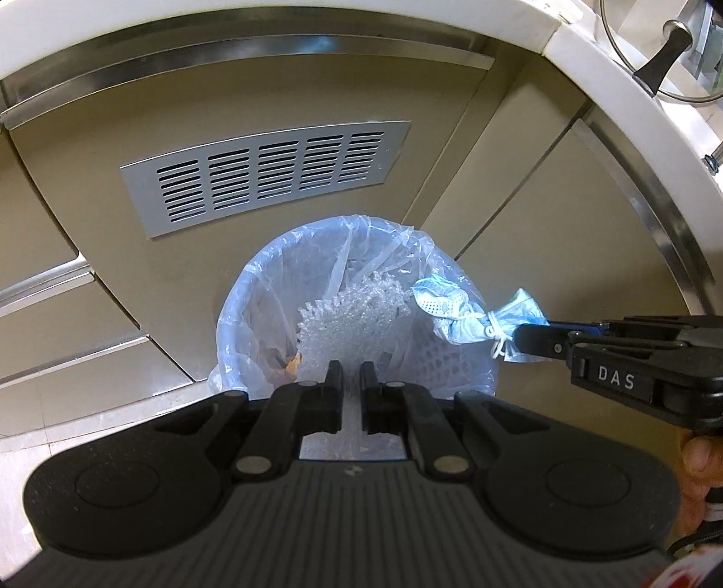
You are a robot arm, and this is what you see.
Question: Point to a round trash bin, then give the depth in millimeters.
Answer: 253,289, 275 millimeters

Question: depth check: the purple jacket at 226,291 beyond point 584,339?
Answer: No purple jacket visible

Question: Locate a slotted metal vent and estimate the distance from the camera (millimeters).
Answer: 266,176, 248 millimeters

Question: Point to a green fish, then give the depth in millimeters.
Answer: Can't see any green fish

